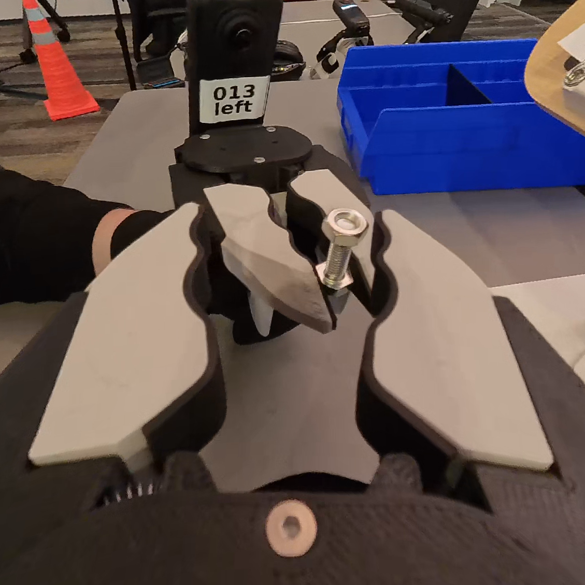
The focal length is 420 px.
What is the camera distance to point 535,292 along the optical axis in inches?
13.22

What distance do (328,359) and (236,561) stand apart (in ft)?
0.830

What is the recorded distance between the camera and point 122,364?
0.078 metres

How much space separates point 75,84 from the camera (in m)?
2.416

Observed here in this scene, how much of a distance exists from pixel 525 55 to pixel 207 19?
52.0 centimetres

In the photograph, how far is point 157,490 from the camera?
0.074 metres

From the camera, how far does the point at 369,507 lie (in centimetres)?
5.7

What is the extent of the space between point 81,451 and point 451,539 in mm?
52

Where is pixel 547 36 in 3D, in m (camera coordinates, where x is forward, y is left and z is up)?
(0.248, -0.163, 0.165)

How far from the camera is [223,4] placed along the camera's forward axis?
173 mm

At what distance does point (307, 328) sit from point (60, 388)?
0.253m

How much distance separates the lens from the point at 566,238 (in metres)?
0.384

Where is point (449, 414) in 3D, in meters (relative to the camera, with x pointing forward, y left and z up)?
(0.071, -0.025, -0.019)

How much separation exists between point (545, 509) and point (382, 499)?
0.023 metres

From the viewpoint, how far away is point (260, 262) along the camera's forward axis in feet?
0.519

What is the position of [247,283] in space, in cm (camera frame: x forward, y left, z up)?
(16.7, 1.8, 0.5)

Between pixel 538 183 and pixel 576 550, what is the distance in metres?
0.469

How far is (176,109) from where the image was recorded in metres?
0.631
